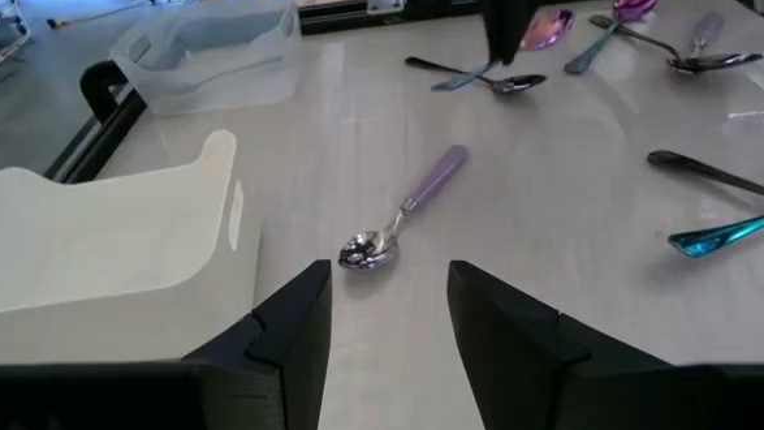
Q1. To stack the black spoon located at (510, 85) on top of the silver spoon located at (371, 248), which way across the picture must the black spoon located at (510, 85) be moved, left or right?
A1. Left

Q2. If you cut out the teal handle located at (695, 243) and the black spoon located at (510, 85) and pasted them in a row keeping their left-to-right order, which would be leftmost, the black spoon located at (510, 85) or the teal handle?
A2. The black spoon

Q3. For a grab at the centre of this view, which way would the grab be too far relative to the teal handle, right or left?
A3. Left

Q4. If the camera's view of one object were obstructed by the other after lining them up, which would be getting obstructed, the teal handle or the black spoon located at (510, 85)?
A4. The black spoon

